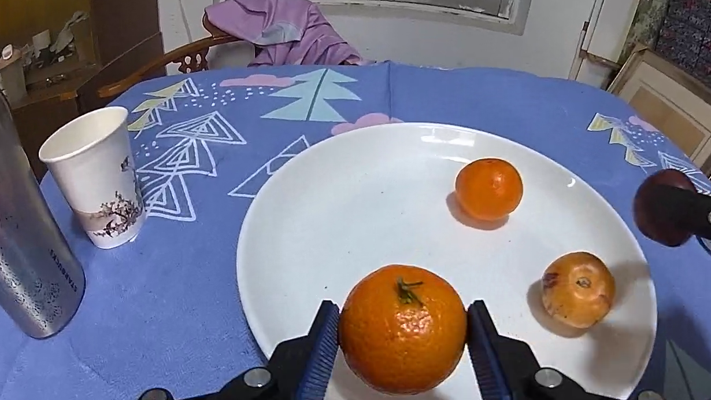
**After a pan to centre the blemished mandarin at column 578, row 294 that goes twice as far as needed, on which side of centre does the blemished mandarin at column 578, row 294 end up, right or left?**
left

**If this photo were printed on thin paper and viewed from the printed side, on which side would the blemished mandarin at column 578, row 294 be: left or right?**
right

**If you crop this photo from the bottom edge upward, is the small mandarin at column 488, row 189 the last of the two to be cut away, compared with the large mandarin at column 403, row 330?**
yes

